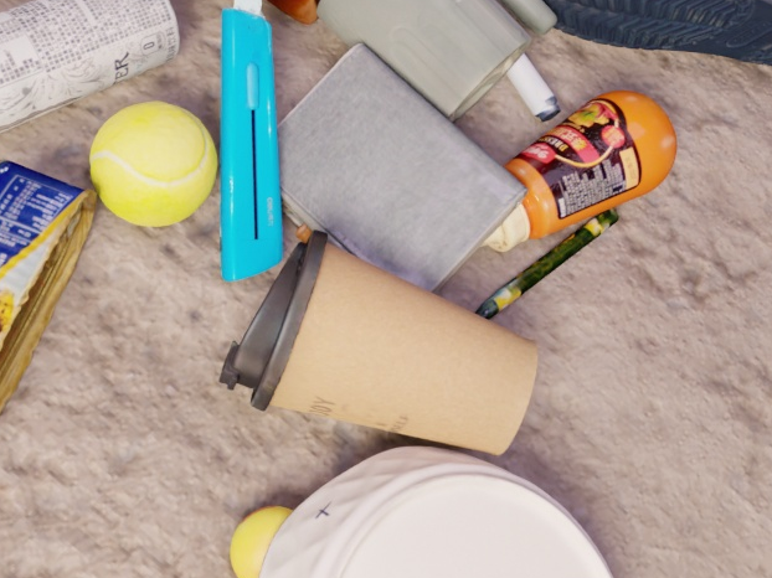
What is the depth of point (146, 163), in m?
0.561
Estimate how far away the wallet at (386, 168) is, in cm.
63.4
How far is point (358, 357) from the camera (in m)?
0.520
